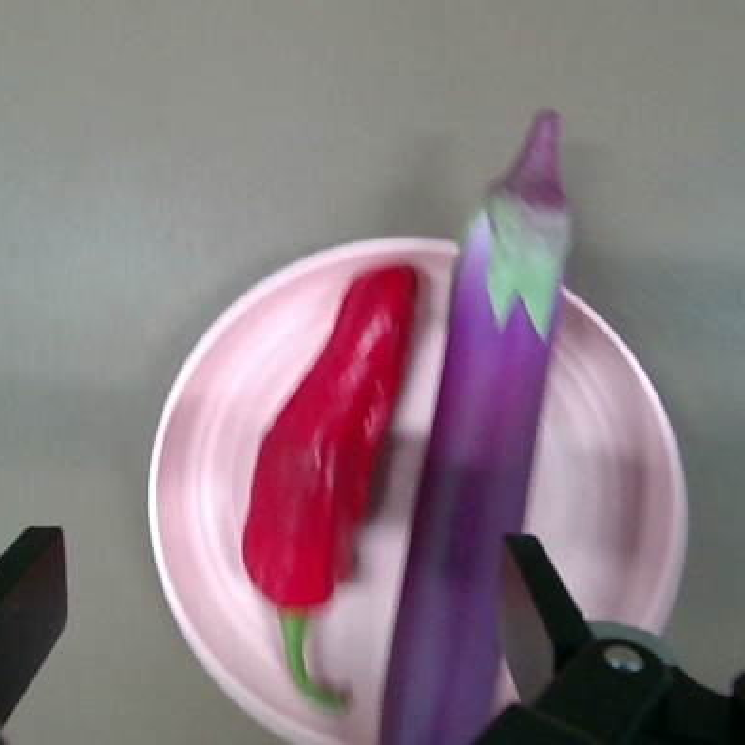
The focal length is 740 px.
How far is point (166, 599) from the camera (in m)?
0.310
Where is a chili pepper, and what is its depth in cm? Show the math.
Pixel: (316, 458)
Opposite edges: (285, 656), (356, 277)
Apparent size = sqrt((356 - 285)^2 + (656 - 277)^2) = 386 px
Actual size ≈ 14.8 cm
Depth = focal length * actual size / apparent size = 740 * 14.8 / 386 = 28.4 cm
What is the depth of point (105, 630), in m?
0.312
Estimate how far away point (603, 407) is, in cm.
28.2
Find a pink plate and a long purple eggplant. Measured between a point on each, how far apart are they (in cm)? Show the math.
Pink plate: at (609, 498), depth ≈ 28.5 cm
Long purple eggplant: at (506, 299), depth ≈ 22.8 cm
Difference across the image ≈ 9.4 cm
Depth difference = 28.5 - 22.8 = 5.7 cm
Distance = sqrt(difference across the image^2 + depth difference^2) = sqrt(9.4^2 + 5.7^2) = 11.0 cm
